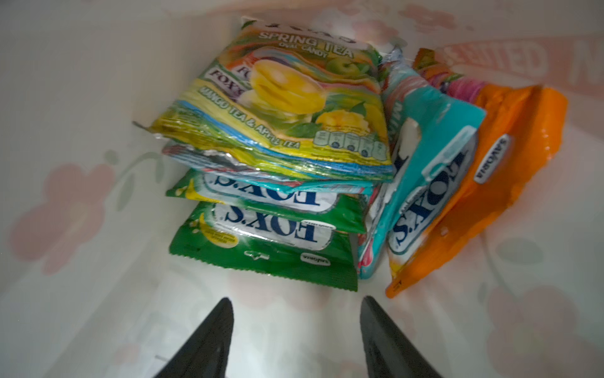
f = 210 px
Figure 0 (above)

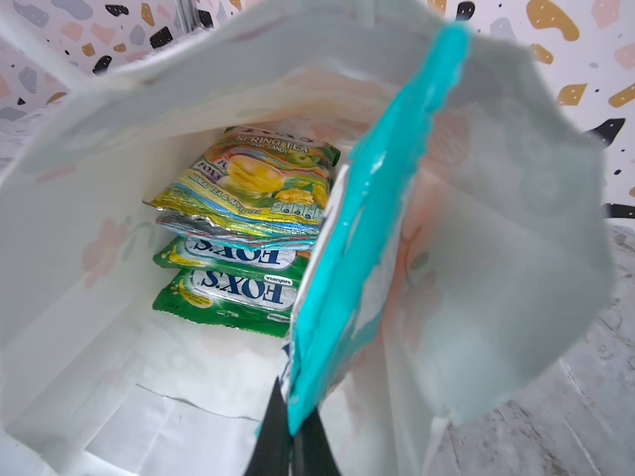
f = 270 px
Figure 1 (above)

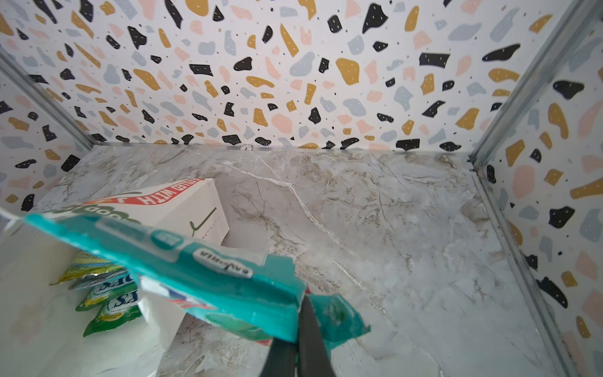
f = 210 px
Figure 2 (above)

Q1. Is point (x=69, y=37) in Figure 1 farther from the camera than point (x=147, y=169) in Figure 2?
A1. No.

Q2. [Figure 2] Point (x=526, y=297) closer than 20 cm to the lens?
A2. No.

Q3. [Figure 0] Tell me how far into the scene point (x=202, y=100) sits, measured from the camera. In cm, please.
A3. 12.4 cm.

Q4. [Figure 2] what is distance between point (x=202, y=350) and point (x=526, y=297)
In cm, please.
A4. 51.9 cm.

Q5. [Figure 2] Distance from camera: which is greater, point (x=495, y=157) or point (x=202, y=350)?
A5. Point (x=495, y=157).

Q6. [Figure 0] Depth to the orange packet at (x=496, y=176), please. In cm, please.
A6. 9.7 cm.

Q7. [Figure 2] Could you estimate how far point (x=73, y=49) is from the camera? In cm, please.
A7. 51.0 cm.

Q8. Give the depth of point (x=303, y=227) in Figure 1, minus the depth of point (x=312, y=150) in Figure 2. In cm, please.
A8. -39.4 cm.

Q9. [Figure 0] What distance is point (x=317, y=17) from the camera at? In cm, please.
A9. 17.3 cm.

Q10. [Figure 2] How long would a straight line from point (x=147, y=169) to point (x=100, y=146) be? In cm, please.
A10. 25.3 cm.

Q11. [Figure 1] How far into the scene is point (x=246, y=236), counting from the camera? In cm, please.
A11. 20.1 cm.

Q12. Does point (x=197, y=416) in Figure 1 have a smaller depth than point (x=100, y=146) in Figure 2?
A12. Yes.

